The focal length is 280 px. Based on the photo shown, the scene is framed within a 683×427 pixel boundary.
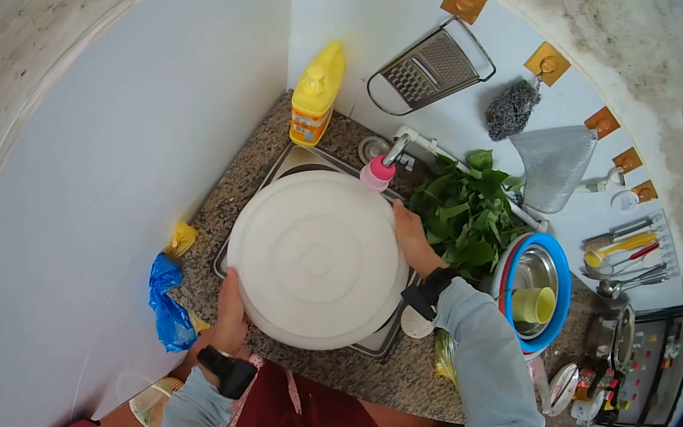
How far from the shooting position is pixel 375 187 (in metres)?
0.438

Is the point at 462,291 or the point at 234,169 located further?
the point at 234,169

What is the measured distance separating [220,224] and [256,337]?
244mm

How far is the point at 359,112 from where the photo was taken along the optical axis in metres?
0.614

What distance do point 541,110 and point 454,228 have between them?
0.300 metres

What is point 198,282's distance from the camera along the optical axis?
487 millimetres

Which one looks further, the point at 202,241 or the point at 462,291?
the point at 202,241

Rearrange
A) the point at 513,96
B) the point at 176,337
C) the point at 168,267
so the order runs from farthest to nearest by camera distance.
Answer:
the point at 176,337, the point at 168,267, the point at 513,96

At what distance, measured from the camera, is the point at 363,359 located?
523 mm

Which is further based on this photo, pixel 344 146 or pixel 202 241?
pixel 344 146

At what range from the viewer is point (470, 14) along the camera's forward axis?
0.286m

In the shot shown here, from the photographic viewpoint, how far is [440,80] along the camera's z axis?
1.364ft

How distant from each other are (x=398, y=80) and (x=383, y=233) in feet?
0.953

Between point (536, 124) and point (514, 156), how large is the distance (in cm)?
13.2

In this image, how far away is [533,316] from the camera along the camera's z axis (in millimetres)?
485

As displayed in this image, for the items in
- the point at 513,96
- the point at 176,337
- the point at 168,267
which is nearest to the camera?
the point at 513,96

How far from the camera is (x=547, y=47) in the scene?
0.259m

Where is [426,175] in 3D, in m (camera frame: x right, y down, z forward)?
(0.203, -0.089, 0.627)

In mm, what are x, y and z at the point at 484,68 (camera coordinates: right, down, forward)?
(234, -226, 349)

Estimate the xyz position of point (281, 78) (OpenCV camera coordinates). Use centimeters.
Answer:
(-13.5, -31.5, 57.2)

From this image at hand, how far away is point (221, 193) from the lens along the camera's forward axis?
1.773 feet

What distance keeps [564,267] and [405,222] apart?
48.9 centimetres

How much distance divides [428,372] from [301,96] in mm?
641
